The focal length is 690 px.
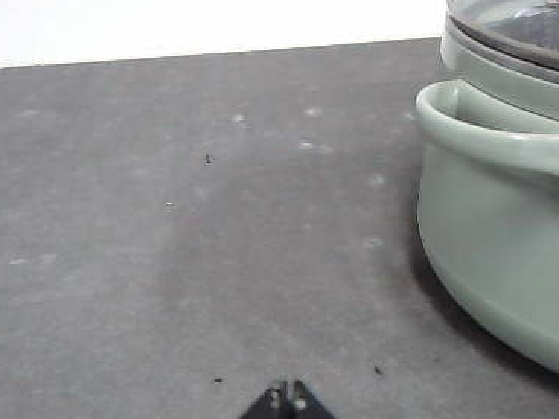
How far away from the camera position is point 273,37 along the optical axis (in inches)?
29.89

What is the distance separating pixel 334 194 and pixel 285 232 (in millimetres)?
56

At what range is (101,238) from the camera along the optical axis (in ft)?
1.365

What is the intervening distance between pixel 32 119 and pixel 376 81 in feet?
1.000

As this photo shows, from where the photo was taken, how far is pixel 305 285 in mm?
366

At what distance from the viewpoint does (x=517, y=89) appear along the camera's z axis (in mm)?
250

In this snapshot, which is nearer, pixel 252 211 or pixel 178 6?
pixel 252 211

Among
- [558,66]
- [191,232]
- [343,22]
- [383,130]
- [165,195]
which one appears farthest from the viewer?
[343,22]

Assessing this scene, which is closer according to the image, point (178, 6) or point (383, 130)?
point (383, 130)

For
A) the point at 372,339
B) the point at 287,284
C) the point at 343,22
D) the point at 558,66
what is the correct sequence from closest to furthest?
the point at 558,66 → the point at 372,339 → the point at 287,284 → the point at 343,22

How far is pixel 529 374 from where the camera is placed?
0.976 ft

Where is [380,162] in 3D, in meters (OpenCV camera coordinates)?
(0.071, -0.033, 0.493)

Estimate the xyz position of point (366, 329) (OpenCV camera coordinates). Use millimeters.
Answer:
(42, 58, 331)

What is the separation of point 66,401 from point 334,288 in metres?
0.144

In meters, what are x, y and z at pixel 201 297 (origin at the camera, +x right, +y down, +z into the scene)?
(-0.041, 0.046, 0.360)

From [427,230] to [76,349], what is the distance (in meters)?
0.176

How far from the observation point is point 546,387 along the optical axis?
0.289 meters

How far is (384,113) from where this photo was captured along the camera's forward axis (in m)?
0.576

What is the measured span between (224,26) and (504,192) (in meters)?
0.537

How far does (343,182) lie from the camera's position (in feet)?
1.540

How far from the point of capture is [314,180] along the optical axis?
474 millimetres

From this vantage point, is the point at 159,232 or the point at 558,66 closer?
the point at 558,66

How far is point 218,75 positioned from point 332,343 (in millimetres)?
416
